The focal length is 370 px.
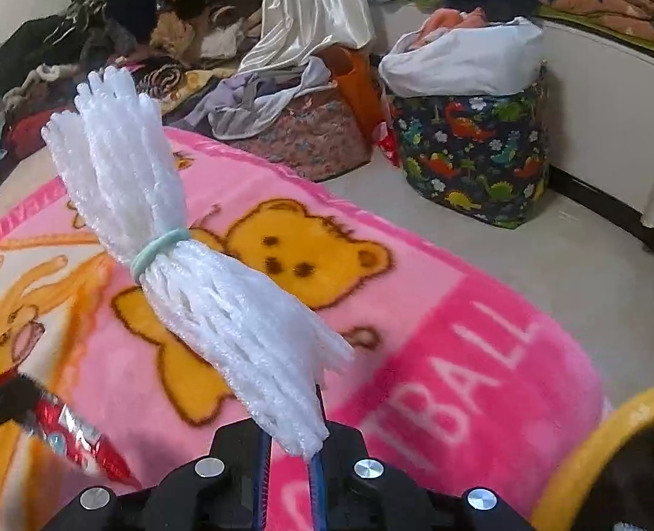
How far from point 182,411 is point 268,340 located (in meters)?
0.171

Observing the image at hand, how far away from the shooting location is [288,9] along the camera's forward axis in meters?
1.320

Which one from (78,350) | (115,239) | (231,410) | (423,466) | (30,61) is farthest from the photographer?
(30,61)

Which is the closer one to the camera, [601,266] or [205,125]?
[601,266]

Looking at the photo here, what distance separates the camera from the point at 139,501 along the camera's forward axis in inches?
2.38

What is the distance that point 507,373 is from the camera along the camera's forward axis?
216 mm

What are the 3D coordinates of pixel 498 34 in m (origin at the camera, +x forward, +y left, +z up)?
(0.779, -0.476, 0.633)

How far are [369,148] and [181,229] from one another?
153.0 cm

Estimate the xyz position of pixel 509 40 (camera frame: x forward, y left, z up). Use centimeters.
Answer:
(77.0, -50.2, 61.4)

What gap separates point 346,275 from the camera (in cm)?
28.9

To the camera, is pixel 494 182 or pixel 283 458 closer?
pixel 283 458

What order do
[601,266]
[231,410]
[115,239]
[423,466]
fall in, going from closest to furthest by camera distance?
[115,239] → [423,466] → [231,410] → [601,266]

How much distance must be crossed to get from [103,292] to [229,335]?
274 millimetres

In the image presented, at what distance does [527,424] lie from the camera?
0.191m

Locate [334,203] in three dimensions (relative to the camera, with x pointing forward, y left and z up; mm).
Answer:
(386, -8, 65)

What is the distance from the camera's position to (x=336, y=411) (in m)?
0.211

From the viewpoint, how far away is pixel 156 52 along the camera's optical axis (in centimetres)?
128.2

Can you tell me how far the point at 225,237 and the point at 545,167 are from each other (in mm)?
1114

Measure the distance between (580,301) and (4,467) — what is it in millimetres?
1187

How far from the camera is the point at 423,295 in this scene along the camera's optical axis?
0.267 meters

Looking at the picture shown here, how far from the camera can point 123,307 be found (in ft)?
0.950

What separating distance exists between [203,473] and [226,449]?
12 mm

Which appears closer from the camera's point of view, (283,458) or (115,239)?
(115,239)
